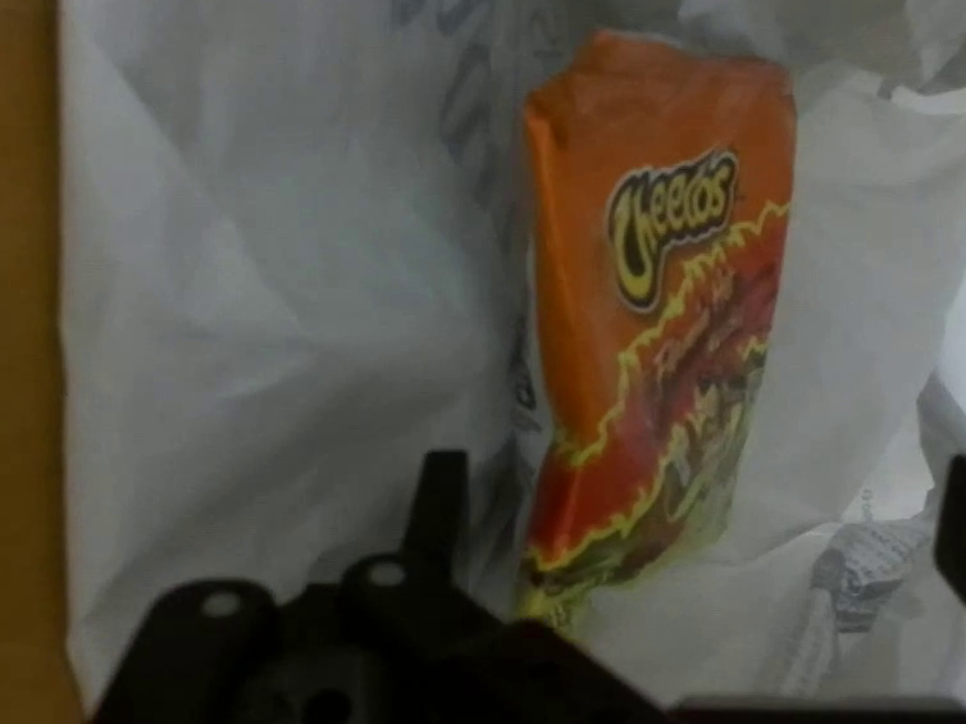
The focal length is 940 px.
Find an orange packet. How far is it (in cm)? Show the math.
Location: (659, 294)
Edges: (657, 563), (659, 41)
Size in the image = √((659 - 657)² + (563 - 41)²) = 522 px
Physical size ≈ 10.2 cm
Distance from the camera = focal length × physical size / size in the image = 940 × 10.2 / 522 = 18.4 cm
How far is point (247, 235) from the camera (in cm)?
12.8
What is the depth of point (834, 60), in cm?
24.9
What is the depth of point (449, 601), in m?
0.11
